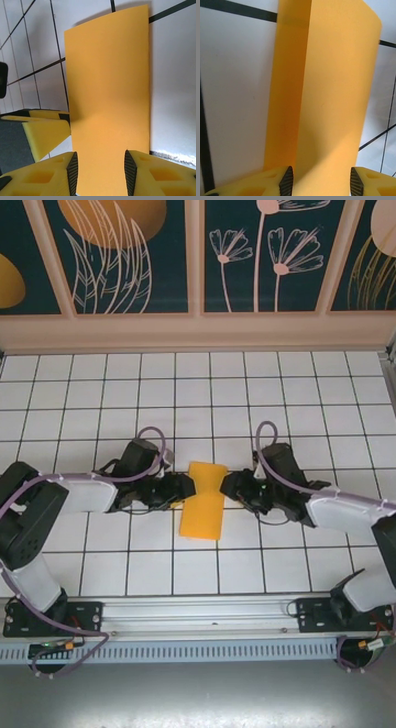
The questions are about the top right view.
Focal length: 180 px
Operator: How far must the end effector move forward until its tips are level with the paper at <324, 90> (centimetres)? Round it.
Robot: 3 centimetres ahead.
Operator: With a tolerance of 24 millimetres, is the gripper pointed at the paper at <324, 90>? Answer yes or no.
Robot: No.
